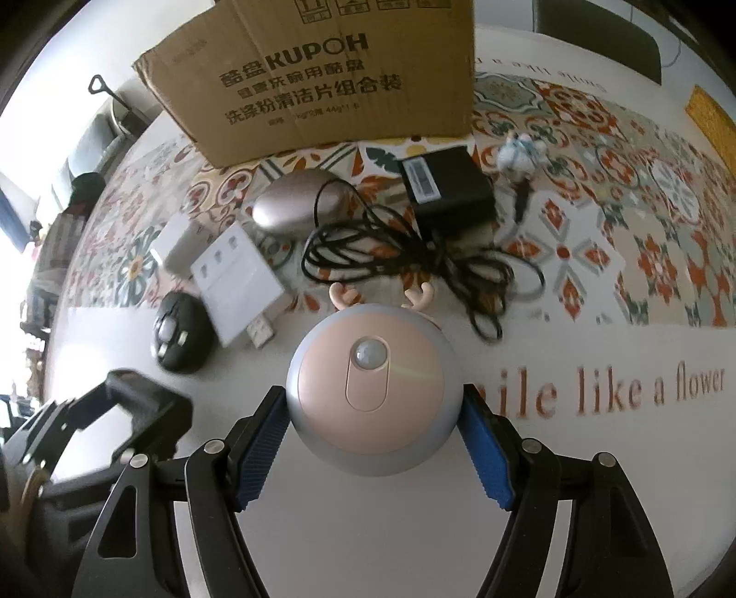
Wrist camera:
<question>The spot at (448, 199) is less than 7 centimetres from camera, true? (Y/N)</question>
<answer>N</answer>
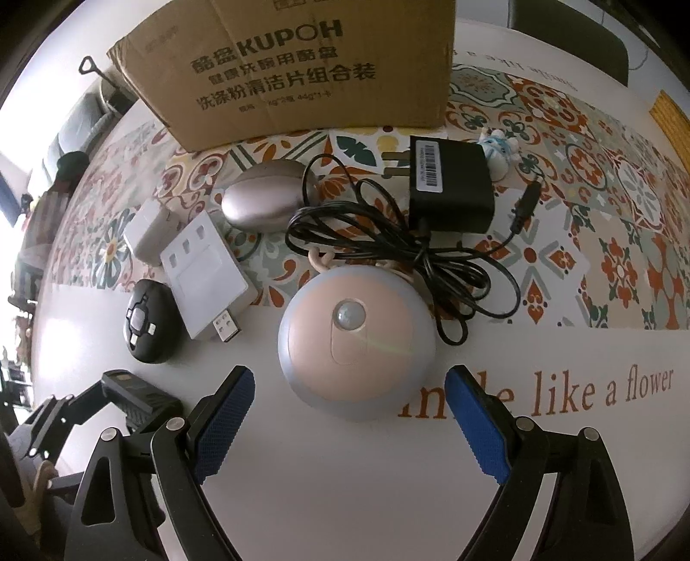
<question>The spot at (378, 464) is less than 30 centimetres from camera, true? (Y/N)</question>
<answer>Y</answer>
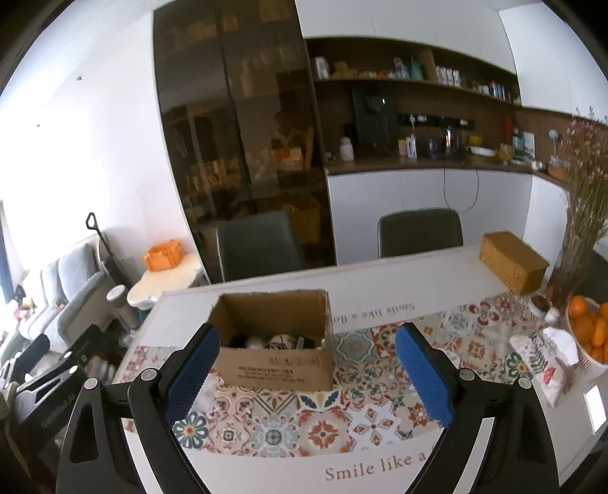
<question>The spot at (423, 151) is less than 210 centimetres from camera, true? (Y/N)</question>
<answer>Y</answer>
